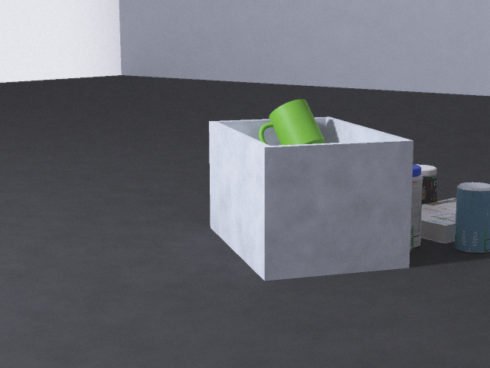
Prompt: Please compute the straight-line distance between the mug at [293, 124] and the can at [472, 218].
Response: 0.38 meters

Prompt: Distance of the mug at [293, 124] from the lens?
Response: 1.63 meters

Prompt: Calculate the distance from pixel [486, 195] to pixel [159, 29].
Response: 5.31 meters

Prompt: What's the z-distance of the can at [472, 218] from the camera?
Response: 1.51 meters

